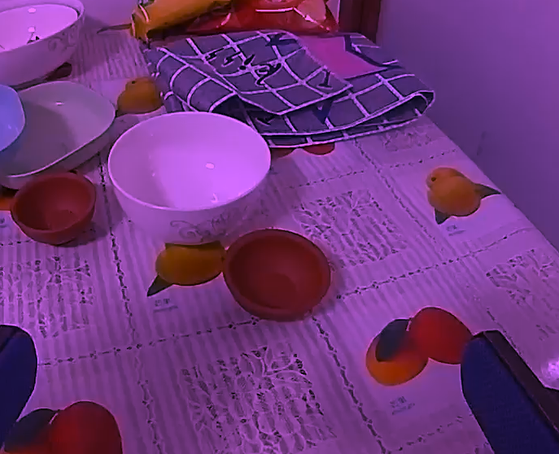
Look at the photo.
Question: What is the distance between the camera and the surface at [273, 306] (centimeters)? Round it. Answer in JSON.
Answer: {"estimate_cm": 34}

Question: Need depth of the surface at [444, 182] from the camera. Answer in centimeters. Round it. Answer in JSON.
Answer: {"estimate_cm": 46}

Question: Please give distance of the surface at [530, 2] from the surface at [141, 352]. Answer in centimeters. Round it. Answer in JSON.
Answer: {"estimate_cm": 55}

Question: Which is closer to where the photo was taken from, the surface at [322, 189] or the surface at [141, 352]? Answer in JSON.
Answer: {"estimate": "surface at [141, 352]"}

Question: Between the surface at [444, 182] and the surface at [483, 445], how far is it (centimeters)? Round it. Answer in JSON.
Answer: {"estimate_cm": 26}

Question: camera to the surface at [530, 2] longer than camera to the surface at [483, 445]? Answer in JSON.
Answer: {"estimate": true}

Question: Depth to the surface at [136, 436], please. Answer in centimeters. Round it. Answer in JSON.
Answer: {"estimate_cm": 28}

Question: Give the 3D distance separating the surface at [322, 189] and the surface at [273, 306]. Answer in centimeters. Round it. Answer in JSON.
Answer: {"estimate_cm": 14}

